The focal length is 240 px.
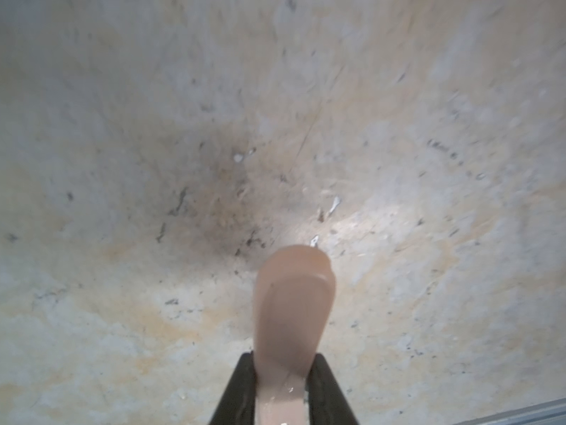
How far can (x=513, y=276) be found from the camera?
0.14 m

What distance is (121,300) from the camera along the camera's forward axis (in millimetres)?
117

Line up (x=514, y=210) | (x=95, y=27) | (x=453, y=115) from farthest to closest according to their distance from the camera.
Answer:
(x=514, y=210)
(x=453, y=115)
(x=95, y=27)

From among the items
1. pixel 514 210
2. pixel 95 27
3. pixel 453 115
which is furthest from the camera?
pixel 514 210

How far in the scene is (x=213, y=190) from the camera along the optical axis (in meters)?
0.10

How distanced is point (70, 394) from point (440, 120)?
0.799 feet

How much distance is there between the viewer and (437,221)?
4.80 inches

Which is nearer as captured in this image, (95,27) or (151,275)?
(95,27)

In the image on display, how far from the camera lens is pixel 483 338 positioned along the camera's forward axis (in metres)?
0.16

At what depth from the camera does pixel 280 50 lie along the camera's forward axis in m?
0.09

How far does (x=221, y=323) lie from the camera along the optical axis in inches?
5.10

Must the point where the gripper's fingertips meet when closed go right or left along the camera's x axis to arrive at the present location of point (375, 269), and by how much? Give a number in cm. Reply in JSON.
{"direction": "right", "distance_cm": 5.3}

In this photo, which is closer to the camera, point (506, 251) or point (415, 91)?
point (415, 91)

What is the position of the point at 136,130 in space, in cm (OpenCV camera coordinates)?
(-5.7, -3.0, 9.1)

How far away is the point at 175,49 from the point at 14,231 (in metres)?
0.10

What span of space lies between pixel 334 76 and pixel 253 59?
0.102ft

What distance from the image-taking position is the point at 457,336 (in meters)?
0.16

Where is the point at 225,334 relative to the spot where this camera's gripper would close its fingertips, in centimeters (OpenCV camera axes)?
(-2.9, 1.1, 4.0)

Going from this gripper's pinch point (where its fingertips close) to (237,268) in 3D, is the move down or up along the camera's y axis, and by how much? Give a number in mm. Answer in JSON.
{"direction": "up", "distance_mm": 28}

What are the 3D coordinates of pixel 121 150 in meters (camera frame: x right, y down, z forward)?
(-0.065, -0.023, 0.093)

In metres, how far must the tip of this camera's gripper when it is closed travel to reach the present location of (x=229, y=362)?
0.07

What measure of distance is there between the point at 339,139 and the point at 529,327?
0.18m

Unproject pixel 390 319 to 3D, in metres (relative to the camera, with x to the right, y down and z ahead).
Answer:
(0.064, 0.060, 0.143)

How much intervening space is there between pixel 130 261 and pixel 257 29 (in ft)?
0.35

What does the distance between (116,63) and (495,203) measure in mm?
174

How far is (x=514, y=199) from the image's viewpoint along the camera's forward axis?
0.402ft

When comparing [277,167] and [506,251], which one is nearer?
[277,167]
